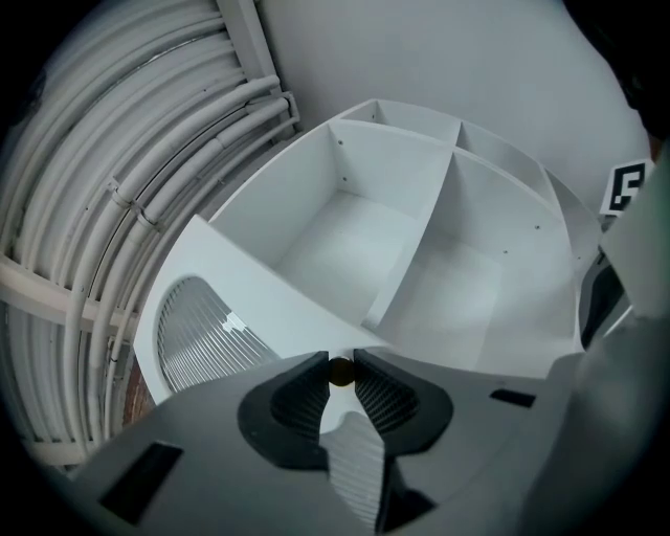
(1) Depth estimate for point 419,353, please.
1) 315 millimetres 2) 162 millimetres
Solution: 1
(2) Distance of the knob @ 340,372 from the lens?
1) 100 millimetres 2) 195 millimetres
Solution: 1
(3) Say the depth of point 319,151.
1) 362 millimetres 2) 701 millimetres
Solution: 1
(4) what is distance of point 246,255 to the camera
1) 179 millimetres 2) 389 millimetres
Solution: 1
